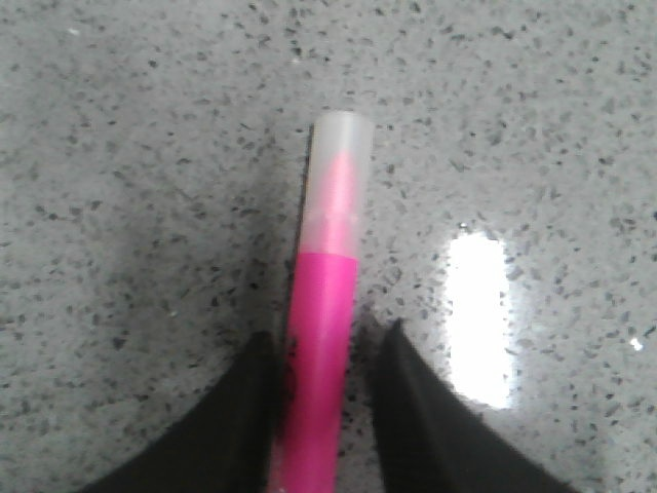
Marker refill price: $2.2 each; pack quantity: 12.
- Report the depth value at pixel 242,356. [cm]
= 10
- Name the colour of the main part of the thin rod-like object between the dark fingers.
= Bright pink
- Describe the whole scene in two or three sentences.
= A slim, rod-like object with a bright section and a pale, translucent end lies on a hard, flat surface. Dark, blurry gripper fingers reach in from the bottom edge, on either side of the object. A bright patch of reflected light shows on the surface to the right.
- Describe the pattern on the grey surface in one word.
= Speckled
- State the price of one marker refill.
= $2.2
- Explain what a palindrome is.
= A palindrome is a word or phrase that reads the same forwards and backwards, such as "level".
